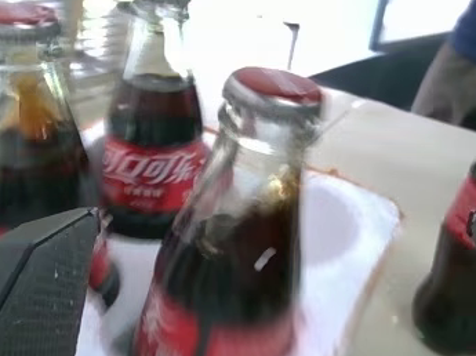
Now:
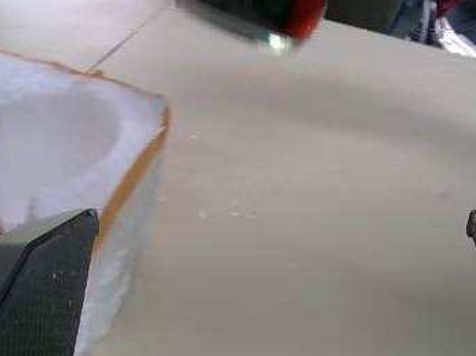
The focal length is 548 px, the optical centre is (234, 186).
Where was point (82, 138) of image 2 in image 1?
[321, 231]
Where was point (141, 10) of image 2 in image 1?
hidden
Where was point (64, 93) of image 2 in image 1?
hidden
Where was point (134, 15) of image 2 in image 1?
hidden
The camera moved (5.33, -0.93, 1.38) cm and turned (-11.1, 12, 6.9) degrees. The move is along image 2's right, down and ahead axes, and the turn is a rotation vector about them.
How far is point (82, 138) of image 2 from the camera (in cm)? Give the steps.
Match in image 1: (321, 231)
Lens distortion: small
Without the rotation = (321, 231) rotated by (11.1, -12, -6.9) degrees = (204, 121)
Shift in x = 204 - 82 = 122 px
Pixels from centre = 204 - 234 = -30 px
Depth = (focal length · move right - pixels from centre · move ahead) / shift = (548 · 5.33 - (-30) · 1.38) / 122 = (2920.84 - (-41.4)) / 122 = 2962.24 / 122 = 24.3 cm
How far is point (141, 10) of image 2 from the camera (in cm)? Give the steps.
Match in image 1: hidden, so can't triangulate
Depth by eye ≈ 60.3 cm
